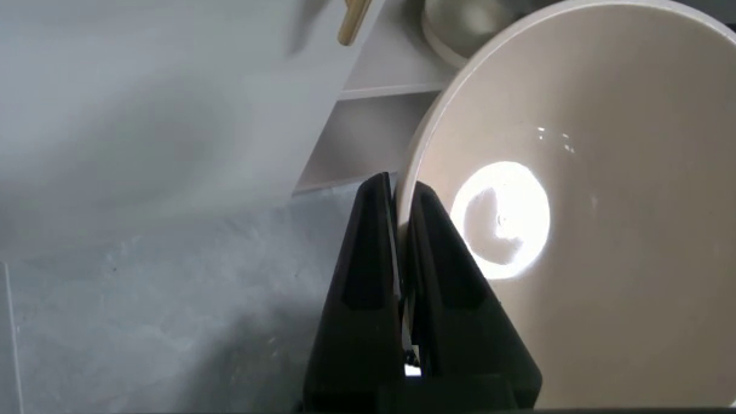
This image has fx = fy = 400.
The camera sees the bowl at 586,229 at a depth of 17.8 cm.
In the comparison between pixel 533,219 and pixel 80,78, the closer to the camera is pixel 533,219.
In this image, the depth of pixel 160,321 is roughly 63.5 cm.
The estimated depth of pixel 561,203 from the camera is 17.9 cm.
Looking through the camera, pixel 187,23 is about 22.6 cm away.
